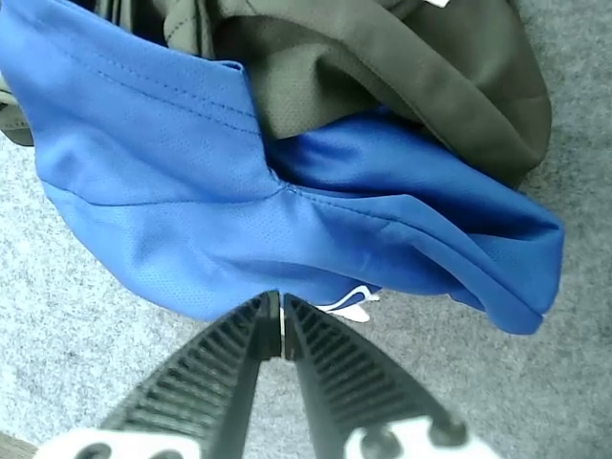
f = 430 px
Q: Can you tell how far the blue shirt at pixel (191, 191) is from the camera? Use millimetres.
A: About 163 millimetres
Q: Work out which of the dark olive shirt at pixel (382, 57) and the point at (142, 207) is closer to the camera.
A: The dark olive shirt at pixel (382, 57)
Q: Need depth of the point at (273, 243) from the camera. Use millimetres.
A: About 154 millimetres
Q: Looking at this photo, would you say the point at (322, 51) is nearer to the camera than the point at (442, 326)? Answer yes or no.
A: Yes
